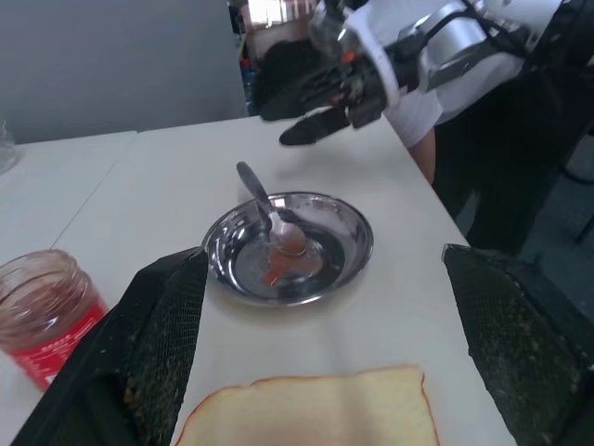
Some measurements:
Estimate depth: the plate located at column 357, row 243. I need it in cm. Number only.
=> 29.6
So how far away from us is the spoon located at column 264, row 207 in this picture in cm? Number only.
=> 33.7
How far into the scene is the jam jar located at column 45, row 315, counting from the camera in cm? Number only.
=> 19.8
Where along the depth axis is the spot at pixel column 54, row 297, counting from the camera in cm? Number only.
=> 20.1
